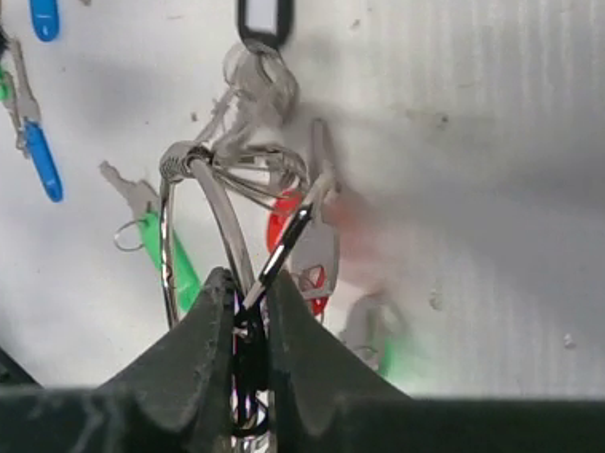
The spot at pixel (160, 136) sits 250 mm from the camera.
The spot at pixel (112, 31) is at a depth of 254 mm.
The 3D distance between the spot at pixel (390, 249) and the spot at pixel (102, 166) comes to 173 mm.
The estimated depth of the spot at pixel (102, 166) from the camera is 295 mm.
